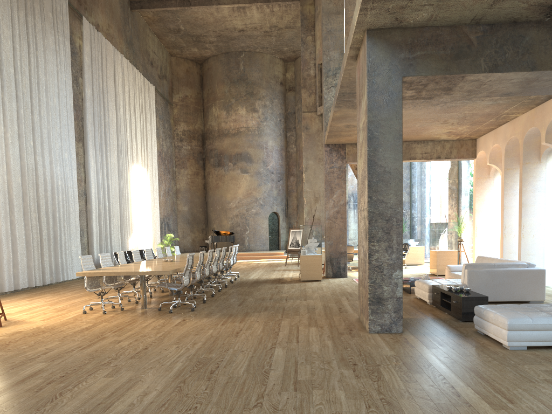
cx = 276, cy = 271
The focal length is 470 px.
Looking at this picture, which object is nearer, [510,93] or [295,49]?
[510,93]

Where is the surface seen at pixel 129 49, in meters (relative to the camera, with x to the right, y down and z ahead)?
(-6.32, -9.51, 20.38)

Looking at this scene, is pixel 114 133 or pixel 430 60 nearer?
pixel 430 60

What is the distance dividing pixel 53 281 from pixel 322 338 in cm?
1022

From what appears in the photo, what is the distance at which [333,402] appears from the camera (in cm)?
372

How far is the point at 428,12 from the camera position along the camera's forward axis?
5.50 metres

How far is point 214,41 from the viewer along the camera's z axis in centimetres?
2508

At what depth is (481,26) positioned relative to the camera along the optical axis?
5842 millimetres

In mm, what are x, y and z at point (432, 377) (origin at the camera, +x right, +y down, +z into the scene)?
(1415, 966, 4296)

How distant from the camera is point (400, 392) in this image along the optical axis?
3916 millimetres

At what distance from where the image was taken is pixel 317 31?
19.8 metres

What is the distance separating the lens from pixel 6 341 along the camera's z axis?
624 cm

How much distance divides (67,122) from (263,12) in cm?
1202

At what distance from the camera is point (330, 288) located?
11370 millimetres

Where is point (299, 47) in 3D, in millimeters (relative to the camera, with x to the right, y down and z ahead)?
(1324, -12359, 26149)

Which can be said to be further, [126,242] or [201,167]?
[201,167]

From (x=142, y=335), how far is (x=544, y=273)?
6.85 m

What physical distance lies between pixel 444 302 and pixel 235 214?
2051cm

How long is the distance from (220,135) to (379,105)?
2253cm

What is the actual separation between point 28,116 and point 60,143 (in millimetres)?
1580

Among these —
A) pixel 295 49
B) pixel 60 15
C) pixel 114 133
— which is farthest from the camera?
pixel 295 49

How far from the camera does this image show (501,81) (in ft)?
20.5

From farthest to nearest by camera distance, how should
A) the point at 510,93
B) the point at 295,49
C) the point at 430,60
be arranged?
the point at 295,49 → the point at 510,93 → the point at 430,60
